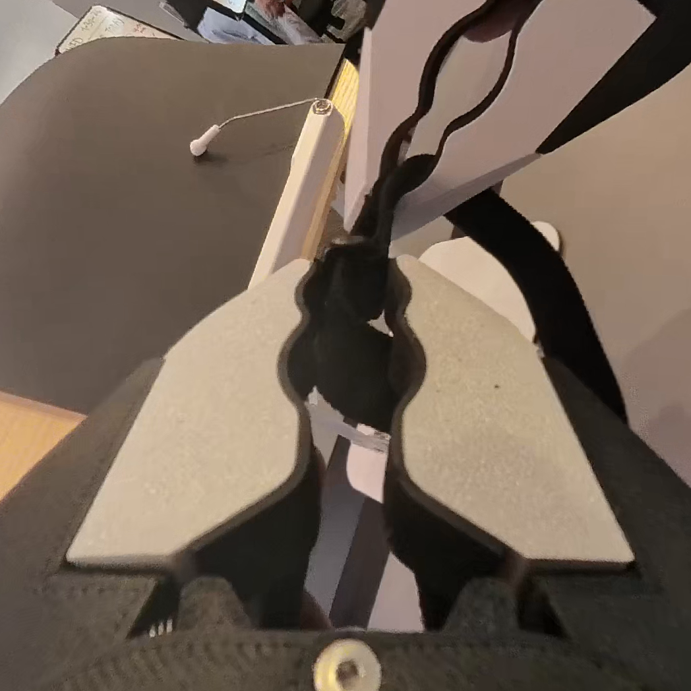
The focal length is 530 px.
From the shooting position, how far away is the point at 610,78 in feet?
0.430

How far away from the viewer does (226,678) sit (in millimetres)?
51

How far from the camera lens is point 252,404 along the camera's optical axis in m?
0.085

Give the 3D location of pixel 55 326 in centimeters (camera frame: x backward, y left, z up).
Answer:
(-31.8, 17.2, 1.3)

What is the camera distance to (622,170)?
1.105 ft

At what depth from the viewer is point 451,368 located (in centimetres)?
9.2

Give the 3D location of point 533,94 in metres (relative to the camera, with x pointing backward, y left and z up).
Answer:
(-0.138, -0.051, 0.068)

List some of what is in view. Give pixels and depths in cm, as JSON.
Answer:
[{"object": "bunched black strap", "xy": [346, 331], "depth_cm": 12.9}]

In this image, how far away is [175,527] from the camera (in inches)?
2.67

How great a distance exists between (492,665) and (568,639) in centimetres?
1.1

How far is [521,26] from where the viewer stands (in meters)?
0.131

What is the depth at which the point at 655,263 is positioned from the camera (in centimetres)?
29.3
